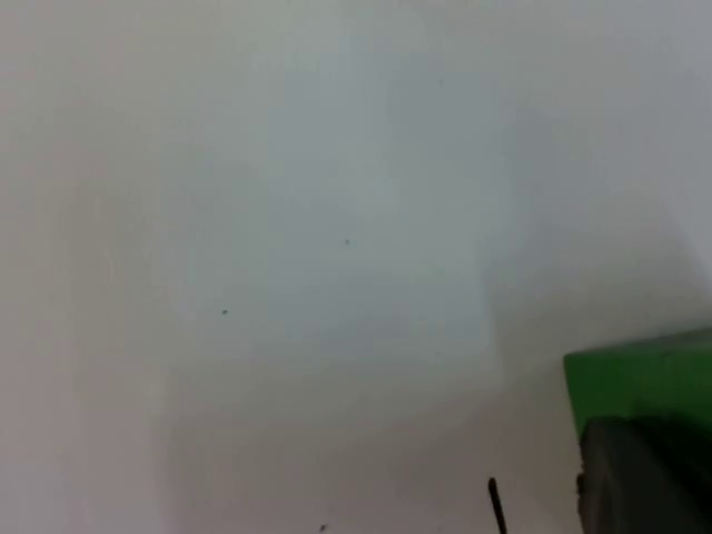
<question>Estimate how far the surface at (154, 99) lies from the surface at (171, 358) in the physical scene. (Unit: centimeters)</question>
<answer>Straight line: 5.2 cm.</answer>
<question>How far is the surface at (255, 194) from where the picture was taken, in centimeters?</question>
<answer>14.0 cm, roughly.</answer>
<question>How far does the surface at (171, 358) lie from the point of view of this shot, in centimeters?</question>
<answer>I'd estimate 13.1 cm.</answer>
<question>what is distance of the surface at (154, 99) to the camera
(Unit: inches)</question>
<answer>The camera is 5.4 in from the surface at (154, 99).</answer>
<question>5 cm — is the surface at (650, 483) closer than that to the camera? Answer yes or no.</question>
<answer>no</answer>
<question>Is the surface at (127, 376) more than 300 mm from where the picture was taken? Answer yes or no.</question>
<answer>no</answer>
